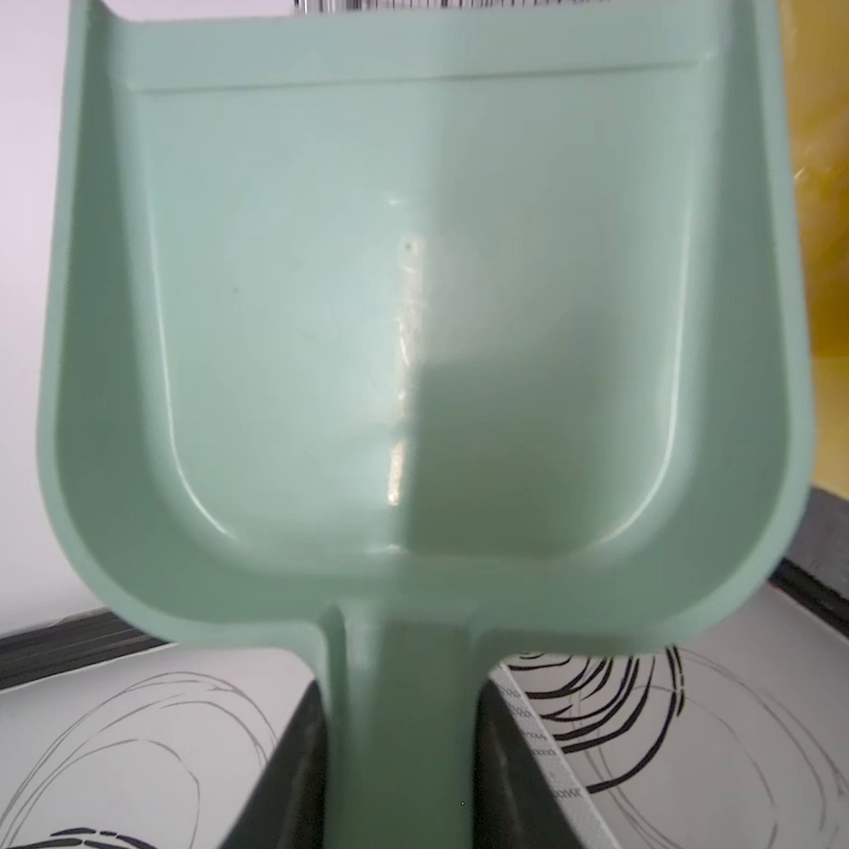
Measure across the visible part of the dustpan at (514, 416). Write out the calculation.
Actual size ≈ 14.0 cm
Edge pixels: (37, 427), (812, 410)
Size in pixels = √((812 - 37)² + (427 - 410)²) = 775 px
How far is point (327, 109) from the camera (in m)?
0.113
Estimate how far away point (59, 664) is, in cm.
43.0
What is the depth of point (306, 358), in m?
0.118
